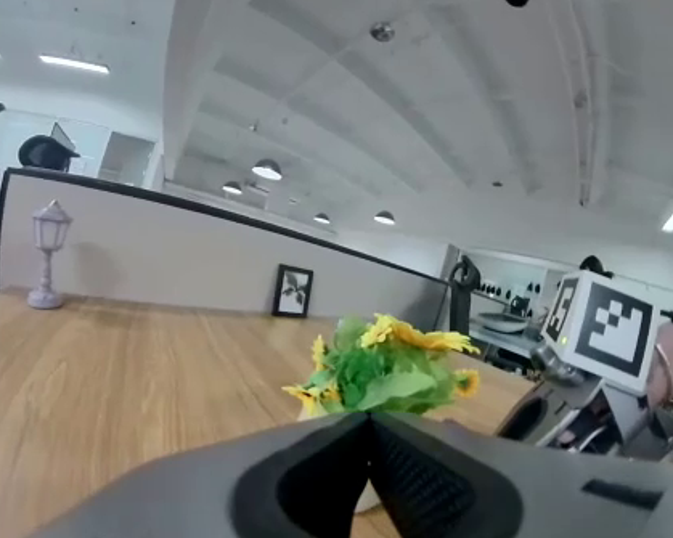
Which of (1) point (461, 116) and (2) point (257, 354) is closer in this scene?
(2) point (257, 354)

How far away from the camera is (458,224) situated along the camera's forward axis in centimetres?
520.2

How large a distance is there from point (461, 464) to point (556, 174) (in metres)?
5.178

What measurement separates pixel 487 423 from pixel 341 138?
195.99 inches

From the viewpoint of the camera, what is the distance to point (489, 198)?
4.735m

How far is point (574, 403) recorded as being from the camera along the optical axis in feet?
0.327

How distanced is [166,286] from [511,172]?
5.249 m

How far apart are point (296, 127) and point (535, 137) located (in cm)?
407.9

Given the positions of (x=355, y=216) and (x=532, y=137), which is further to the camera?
(x=355, y=216)

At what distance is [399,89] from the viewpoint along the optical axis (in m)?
2.969

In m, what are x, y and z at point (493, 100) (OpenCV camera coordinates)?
(1.961, -2.272, 2.454)

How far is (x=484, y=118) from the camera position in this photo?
284.2 cm

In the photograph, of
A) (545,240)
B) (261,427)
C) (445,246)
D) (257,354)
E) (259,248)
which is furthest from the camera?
(445,246)

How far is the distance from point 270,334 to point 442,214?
19.053 feet

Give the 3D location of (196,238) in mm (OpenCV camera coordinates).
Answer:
(-341, -79, 560)

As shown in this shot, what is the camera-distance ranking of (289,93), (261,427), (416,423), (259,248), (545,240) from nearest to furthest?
(416,423) < (261,427) < (259,248) < (289,93) < (545,240)

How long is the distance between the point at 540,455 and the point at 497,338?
5.870 feet

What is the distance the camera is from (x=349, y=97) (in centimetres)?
337.9

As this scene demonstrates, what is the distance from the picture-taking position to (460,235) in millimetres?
5194

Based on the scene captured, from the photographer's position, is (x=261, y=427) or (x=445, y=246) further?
(x=445, y=246)

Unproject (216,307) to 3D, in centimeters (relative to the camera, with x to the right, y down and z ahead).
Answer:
(-32.0, 9.7, 61.0)

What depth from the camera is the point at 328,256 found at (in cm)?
80.8

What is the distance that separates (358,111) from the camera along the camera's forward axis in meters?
3.671
